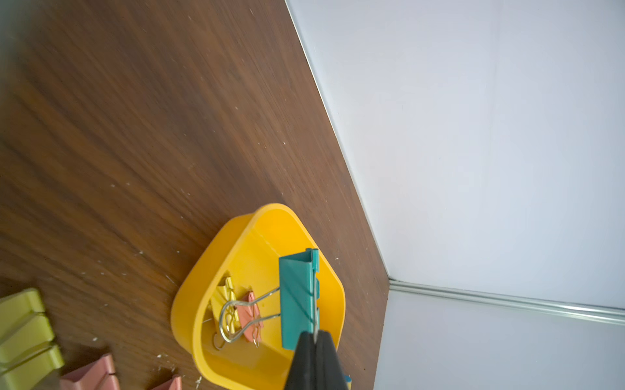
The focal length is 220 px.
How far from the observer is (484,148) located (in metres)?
0.42

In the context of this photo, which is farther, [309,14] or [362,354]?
[362,354]

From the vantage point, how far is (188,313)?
0.17 meters

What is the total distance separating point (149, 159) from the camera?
0.648 feet

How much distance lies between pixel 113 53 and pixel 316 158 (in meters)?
0.31

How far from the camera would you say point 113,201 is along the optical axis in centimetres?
17.6

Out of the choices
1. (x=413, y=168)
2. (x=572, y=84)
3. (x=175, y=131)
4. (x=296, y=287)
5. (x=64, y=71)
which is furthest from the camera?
(x=413, y=168)

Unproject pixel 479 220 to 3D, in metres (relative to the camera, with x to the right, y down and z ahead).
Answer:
(0.407, 0.025, 0.536)

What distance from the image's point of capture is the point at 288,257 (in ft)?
0.39

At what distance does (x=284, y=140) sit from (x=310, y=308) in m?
0.29

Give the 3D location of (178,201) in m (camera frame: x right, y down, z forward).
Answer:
(-0.133, -0.007, 0.217)

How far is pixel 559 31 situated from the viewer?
298 millimetres

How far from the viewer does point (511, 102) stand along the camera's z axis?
36.4 centimetres

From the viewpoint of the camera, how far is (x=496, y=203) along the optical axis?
0.49 m

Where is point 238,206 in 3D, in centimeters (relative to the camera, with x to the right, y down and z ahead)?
(-9.4, -0.3, 27.8)

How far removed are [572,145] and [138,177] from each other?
628 millimetres

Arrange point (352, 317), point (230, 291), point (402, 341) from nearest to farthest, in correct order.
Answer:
1. point (230, 291)
2. point (352, 317)
3. point (402, 341)

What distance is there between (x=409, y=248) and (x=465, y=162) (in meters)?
0.31

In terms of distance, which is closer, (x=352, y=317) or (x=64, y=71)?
(x=64, y=71)

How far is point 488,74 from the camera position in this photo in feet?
1.15

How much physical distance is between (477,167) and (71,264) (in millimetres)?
605

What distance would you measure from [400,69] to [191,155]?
37.1 cm

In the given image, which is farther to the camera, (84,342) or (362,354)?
(362,354)
